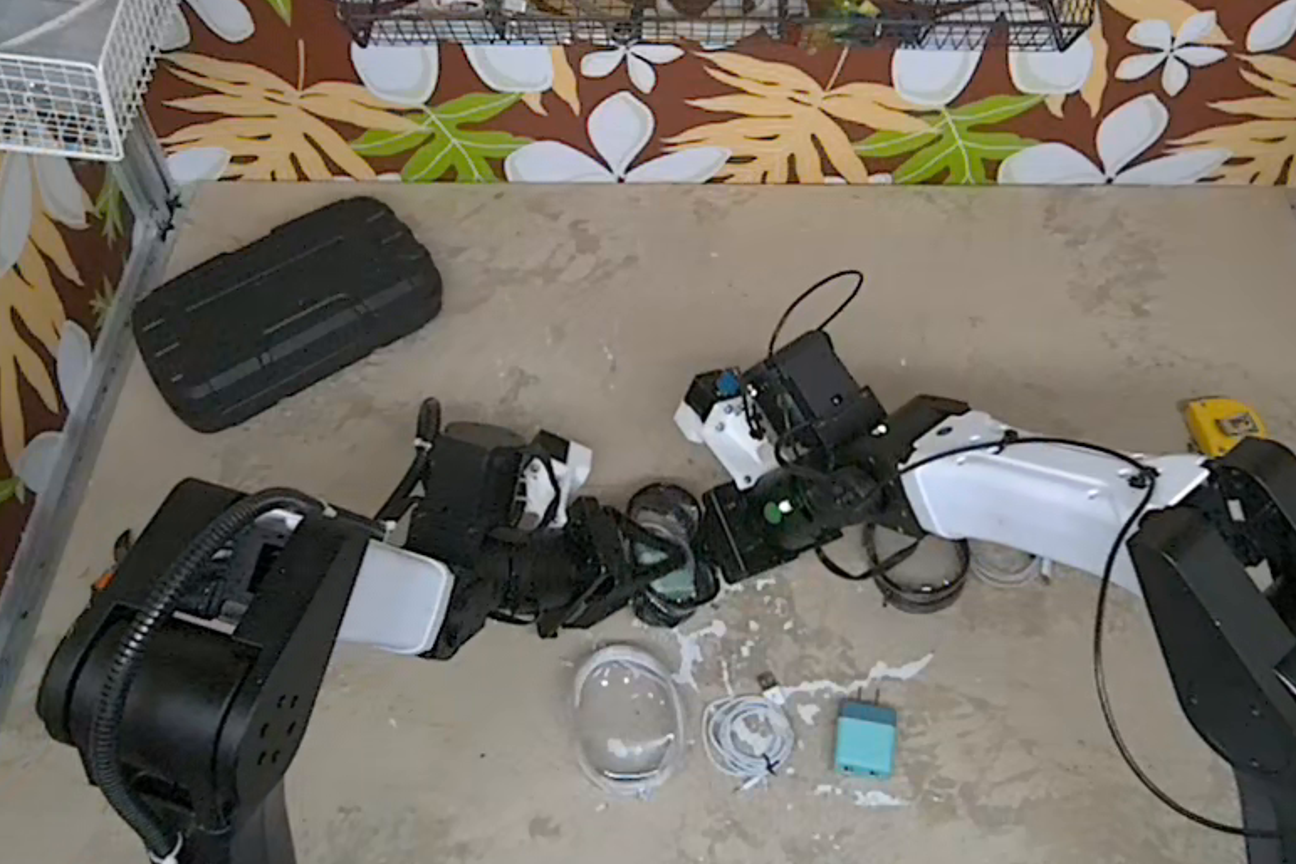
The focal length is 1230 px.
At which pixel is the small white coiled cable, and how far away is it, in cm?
(752, 737), 89.1 cm
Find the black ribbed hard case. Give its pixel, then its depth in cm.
(351, 274), 109.8 cm
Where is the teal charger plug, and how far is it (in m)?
(867, 737), 0.873 m
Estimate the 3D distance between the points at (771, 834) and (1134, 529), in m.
0.426
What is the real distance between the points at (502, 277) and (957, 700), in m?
0.558
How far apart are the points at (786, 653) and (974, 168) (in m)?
0.566
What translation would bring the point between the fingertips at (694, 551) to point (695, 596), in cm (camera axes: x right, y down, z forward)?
0.1, 3.3, -0.9
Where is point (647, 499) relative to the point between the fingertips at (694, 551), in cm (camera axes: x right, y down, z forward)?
-3.7, -3.9, 1.2
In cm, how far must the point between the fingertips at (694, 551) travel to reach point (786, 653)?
10.4
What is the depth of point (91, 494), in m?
1.026
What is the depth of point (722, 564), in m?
0.858
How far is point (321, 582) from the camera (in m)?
0.538
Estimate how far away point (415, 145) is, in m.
1.236
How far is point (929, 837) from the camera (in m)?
0.853
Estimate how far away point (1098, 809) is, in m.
0.868
